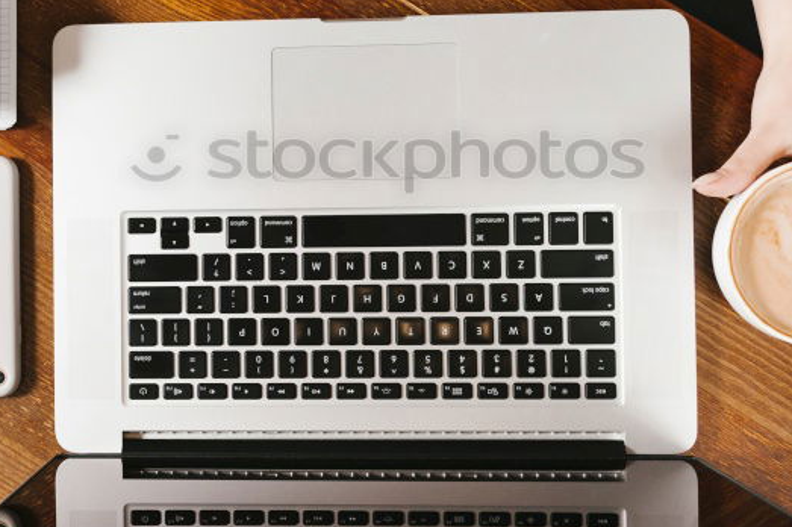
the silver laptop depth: 62 cm.
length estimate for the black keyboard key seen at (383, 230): 9 cm.
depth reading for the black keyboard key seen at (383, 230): 62 cm.
